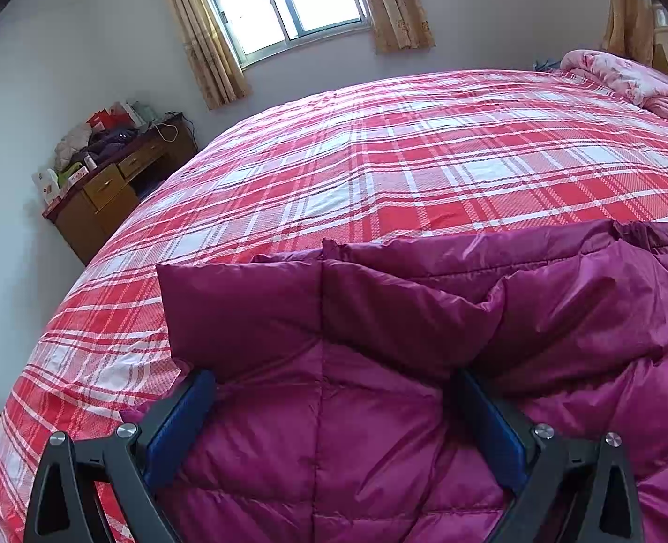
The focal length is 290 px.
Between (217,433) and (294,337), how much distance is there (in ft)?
0.16

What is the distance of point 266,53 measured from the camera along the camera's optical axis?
5.256ft

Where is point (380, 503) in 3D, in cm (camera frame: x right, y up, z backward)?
(1.5, -7.2, -6.8)

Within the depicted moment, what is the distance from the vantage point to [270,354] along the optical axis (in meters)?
0.11

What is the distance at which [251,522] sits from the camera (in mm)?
67

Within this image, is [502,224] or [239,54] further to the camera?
[239,54]

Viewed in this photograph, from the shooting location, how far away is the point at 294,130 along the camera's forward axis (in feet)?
1.89

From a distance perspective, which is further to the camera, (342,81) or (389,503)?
(342,81)

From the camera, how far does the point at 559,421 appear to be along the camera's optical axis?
7.5 cm

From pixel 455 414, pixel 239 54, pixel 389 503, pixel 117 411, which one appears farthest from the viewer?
pixel 239 54

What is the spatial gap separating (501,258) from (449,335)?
3.7cm

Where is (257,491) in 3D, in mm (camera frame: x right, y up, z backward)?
(-26, -74, -74)

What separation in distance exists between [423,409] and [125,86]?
2.94m

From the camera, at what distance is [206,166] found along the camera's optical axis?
58.8 cm

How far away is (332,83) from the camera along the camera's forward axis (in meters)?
1.70

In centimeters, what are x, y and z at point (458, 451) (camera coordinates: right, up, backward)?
(4.3, -6.2, -7.9)

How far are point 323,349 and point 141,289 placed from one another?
0.877 ft

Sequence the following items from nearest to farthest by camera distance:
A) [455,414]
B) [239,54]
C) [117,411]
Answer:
[455,414]
[117,411]
[239,54]

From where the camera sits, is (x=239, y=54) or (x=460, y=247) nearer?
(x=460, y=247)

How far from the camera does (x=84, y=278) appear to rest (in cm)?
37.3

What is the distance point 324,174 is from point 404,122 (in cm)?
19.5

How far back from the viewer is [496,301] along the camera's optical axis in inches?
3.54

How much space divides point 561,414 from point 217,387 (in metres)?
0.14
